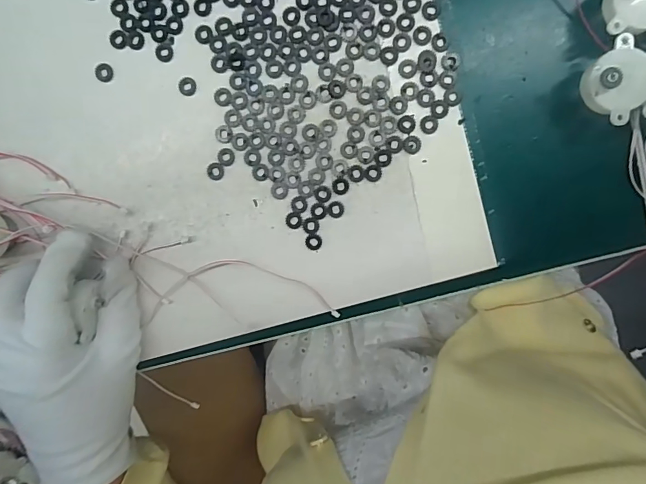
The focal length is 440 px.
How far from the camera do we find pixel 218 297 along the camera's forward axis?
282mm

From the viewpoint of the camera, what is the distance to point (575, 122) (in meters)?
0.266

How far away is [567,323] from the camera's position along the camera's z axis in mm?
371

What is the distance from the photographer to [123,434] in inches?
10.88

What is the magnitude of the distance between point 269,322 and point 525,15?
240mm

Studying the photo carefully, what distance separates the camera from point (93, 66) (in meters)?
0.264

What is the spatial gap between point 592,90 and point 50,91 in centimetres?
31.2

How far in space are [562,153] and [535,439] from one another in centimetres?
16.3

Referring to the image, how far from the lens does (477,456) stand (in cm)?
22.8

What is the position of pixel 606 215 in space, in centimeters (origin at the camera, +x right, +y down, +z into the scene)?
(17.2, -1.6, 27.2)

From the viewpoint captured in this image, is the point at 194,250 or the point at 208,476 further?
the point at 208,476

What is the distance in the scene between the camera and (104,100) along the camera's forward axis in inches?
10.56

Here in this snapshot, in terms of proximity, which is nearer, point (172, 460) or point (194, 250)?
point (194, 250)

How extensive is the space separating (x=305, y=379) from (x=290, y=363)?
0.120ft

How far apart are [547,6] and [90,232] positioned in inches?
11.90

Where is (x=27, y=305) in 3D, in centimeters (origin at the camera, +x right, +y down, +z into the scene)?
(-16.2, 3.5, 23.9)

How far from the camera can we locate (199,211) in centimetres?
27.5

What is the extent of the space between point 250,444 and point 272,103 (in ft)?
1.113

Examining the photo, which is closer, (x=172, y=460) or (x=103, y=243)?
(x=103, y=243)

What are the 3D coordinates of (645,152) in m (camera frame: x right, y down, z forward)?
(0.188, -0.052, 0.262)

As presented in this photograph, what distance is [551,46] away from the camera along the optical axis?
0.852 feet
